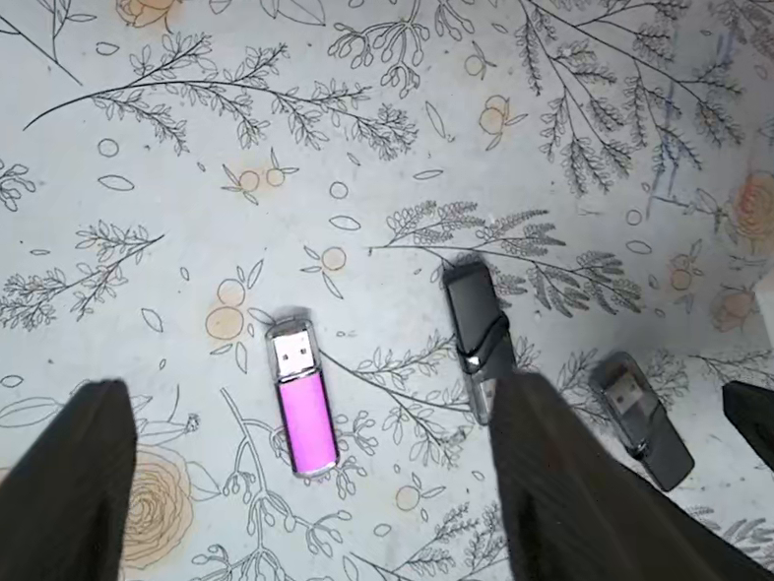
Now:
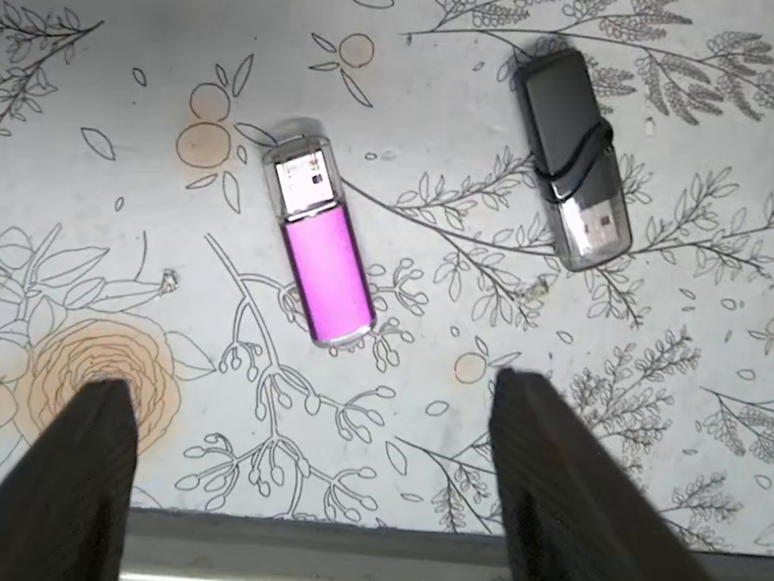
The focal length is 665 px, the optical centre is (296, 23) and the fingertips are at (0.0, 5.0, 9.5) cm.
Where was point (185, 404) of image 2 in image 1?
[196, 520]
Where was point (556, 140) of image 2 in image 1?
[470, 327]
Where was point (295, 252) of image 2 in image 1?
[284, 404]
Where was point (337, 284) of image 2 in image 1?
[312, 429]
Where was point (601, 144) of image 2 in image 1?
[501, 331]
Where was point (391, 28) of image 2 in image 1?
[358, 243]
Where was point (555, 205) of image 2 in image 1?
[470, 374]
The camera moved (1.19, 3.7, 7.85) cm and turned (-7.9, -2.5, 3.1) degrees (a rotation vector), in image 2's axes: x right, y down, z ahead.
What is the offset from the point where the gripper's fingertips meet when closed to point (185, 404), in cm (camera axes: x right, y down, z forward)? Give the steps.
Match in image 1: (196, 520)
Lens distortion: small
With the camera's turn undone = (196, 520) rotated by (7.9, 2.5, -3.1) degrees = (255, 391)
Parallax in x = 255 - 185 = 70 px
Pixels from centre = 255 - 296 = -41 px
Depth = (focal length * move right - pixels from centre * move ahead) / parallax = (665 * 1.19 - (-41) * 7.85) / 70 = (791.35 - (-321.85)) / 70 = 1113.2 / 70 = 15.9 cm
Right of the camera ≈ -2.7 cm
Down from the camera ≈ 8.5 cm
From the fingertips = (right, down, depth) - fingertips = (-2.7, 8.5, 15.9) - (0.0, 5.0, 9.5) = (-2.7, 3.5, 6.4) cm
Would closing now pinch that exact spot? no
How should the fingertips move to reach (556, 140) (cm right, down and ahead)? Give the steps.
Match in image 1: (470, 327)
Lens distortion: small, but non-square pixels can throw off triangulation
Estimated depth ≈ 16.3 cm
Right of the camera ≈ 6.4 cm
Down from the camera ≈ 2.7 cm
From the fingertips = (right, down, depth) - fingertips = (6.4, 2.7, 16.3) - (0.0, 5.0, 9.5) = (6.4, -2.3, 6.8) cm
Would closing now pinch that exact spot? no
